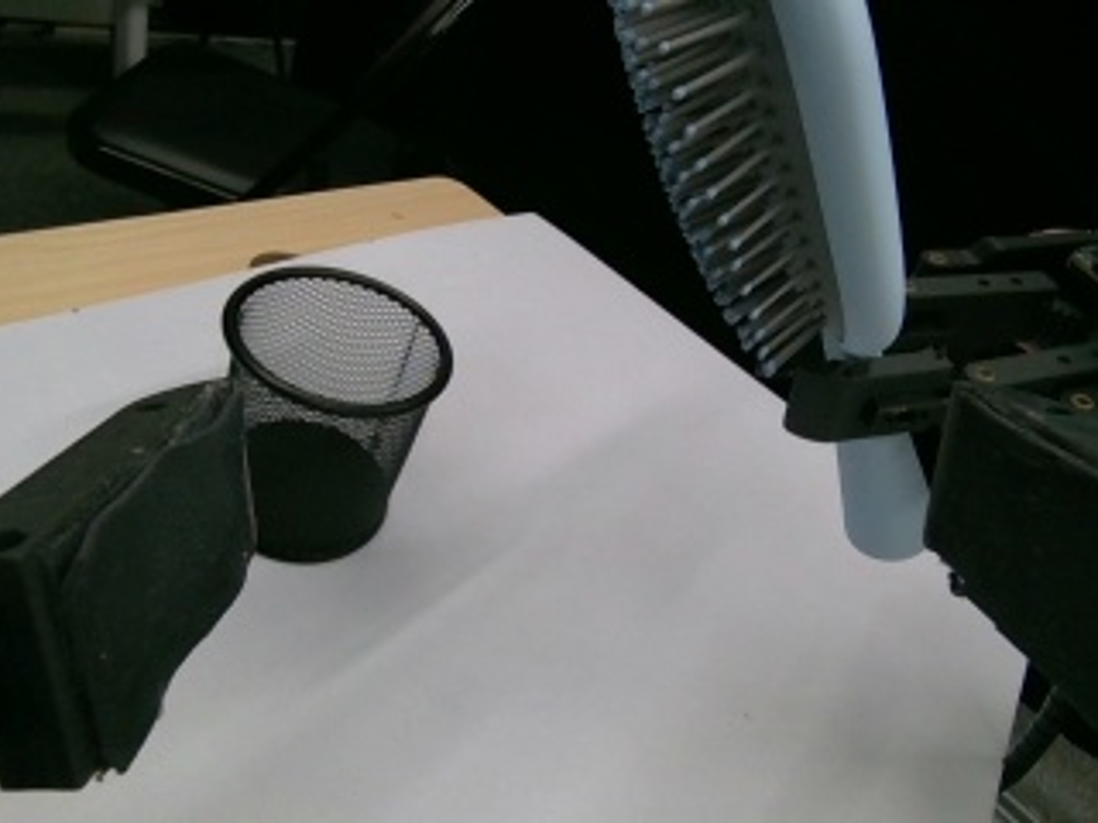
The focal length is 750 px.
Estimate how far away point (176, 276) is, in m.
0.465
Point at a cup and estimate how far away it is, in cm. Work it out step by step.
Pixel: (337, 344)
Opposite edges: (325, 267), (368, 538)
Span in pixels = √((368 − 325)² + (538 − 267)²) = 274 px
Physical span ≈ 12.2 cm
Distance from the camera = focal length × physical span ÷ span in pixels = 750 × 12.2 ÷ 274 = 33.4 cm
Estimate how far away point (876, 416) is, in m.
0.195
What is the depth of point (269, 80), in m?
1.147
